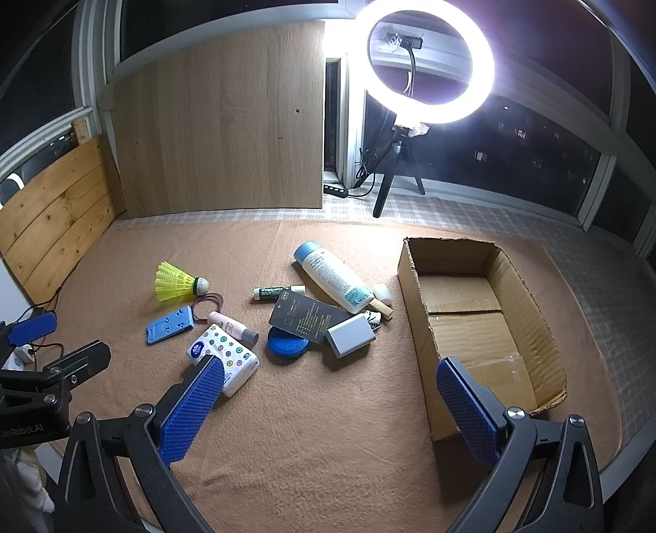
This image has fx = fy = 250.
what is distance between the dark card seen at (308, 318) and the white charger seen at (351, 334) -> Looks like 5.4 cm.
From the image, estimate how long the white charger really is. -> It measures roughly 4.9 cm.
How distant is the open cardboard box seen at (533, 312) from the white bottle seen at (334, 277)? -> Looks like 27.2 cm.
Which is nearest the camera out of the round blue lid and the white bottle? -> The round blue lid is in front.
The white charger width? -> 3.4 cm or so.
